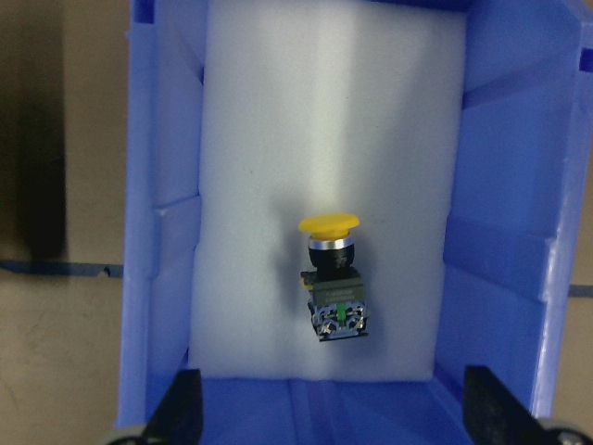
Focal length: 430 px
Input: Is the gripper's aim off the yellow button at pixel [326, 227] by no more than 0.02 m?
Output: no
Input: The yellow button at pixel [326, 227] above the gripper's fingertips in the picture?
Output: yes
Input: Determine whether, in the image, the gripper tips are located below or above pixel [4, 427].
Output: above
